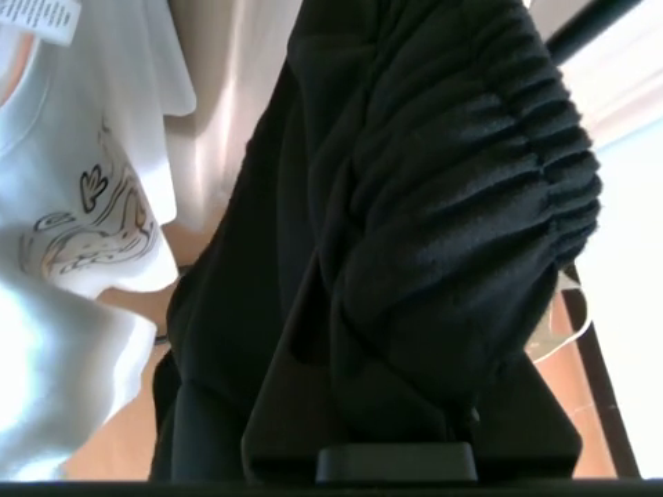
**Of the two, the spot at [51, 345] and the spot at [40, 171], which one is farther back?**
The spot at [51, 345].

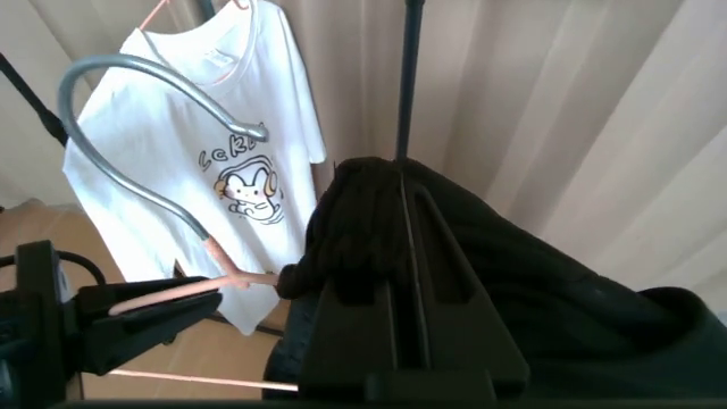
**Of the two, the spot at [524, 77] and the spot at [691, 252], which one is farther back?**
The spot at [691, 252].

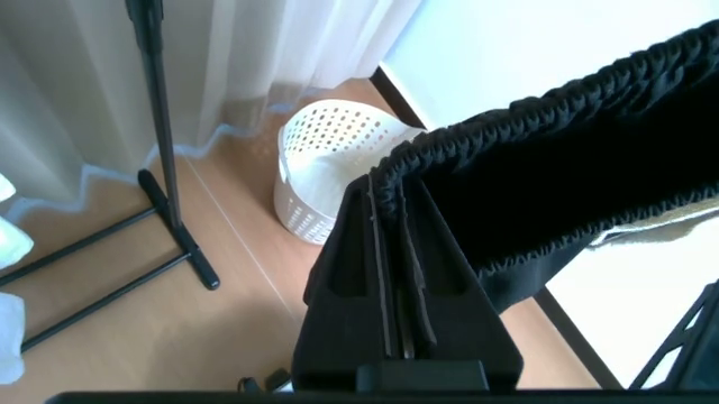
**Of the two, the spot at [52, 62] and the spot at [62, 345], which one is farther back?**
The spot at [62, 345].

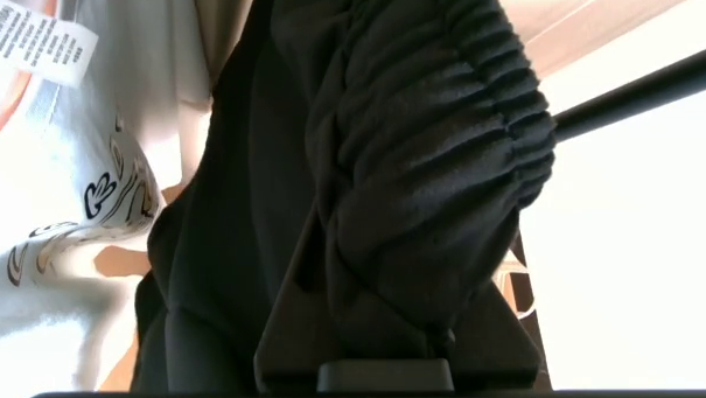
**Of the two, the spot at [565, 234] and the spot at [153, 128], which one is farther back?**
The spot at [565, 234].

